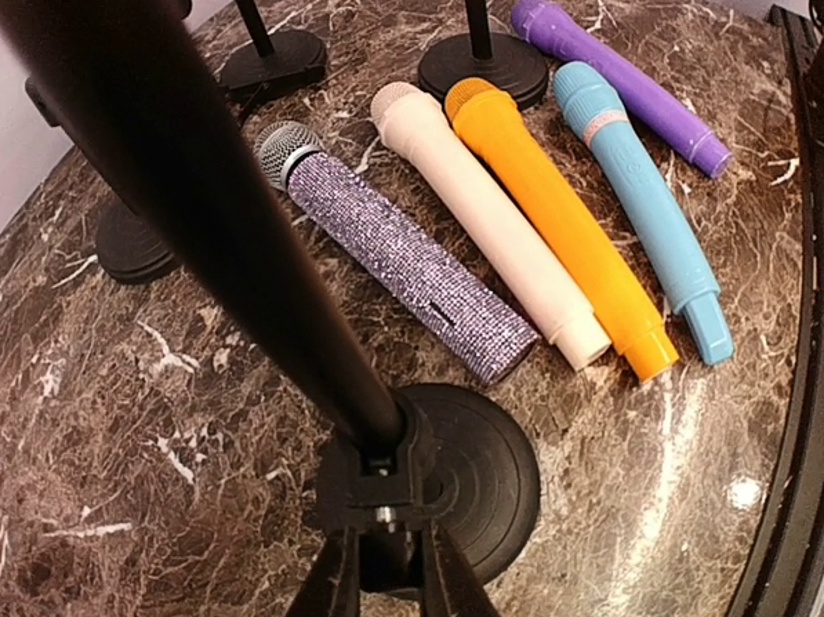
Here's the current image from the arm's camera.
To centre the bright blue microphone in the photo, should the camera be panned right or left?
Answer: right
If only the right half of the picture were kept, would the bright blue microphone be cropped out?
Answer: no
